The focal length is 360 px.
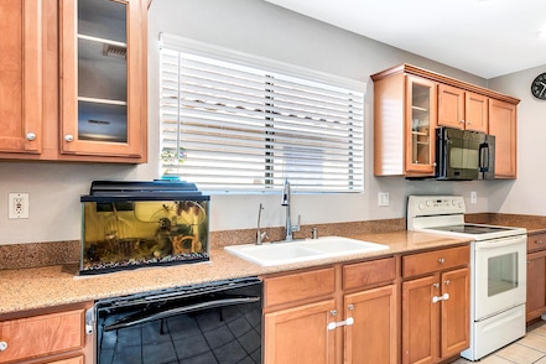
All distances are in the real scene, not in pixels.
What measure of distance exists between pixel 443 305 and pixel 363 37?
210 centimetres

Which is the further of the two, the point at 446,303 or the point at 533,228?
the point at 533,228

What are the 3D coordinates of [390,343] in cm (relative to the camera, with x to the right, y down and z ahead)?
(70, 96, 205)

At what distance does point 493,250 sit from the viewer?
251cm

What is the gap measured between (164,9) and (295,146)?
1.12m

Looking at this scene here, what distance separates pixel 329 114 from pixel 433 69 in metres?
1.41

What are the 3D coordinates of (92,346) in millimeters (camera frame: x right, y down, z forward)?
(-625, 579, 1351)

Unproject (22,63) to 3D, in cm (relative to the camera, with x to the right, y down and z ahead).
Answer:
(-96, -46, 155)

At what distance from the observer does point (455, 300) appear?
2.34 meters

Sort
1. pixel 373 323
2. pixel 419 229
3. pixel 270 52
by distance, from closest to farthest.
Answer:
pixel 373 323 → pixel 270 52 → pixel 419 229

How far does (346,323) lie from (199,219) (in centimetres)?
94

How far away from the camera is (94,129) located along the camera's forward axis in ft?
5.49

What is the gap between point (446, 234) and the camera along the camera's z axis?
104 inches

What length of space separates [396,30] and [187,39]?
5.17 feet

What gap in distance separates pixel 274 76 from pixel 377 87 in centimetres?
94

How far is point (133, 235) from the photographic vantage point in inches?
67.0

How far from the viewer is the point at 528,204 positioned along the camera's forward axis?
331cm

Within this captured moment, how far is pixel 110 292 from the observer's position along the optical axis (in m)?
1.36

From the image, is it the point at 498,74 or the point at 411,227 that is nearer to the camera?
the point at 411,227

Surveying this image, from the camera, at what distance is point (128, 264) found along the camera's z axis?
5.55ft

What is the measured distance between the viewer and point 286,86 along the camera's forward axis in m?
2.48

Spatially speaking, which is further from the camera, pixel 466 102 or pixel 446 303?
pixel 466 102

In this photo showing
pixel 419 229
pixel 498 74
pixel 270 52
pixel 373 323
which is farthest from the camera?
pixel 498 74
